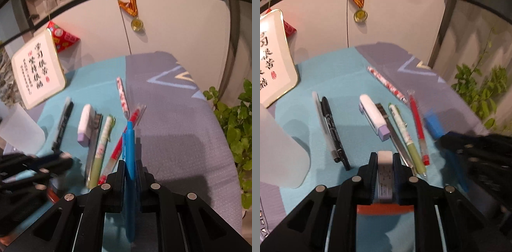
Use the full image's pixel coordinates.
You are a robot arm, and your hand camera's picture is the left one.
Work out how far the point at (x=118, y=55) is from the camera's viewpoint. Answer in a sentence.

The point at (x=118, y=55) sits about 540 mm away.

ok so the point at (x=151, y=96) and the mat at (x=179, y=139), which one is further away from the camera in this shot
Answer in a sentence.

The point at (x=151, y=96) is deeper.

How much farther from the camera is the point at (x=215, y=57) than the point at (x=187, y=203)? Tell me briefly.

Roughly 367 mm farther from the camera.

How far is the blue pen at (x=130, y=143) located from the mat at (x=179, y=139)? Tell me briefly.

Close to 71 mm.

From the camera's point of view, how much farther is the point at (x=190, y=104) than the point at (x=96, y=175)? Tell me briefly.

Roughly 45 mm farther from the camera.

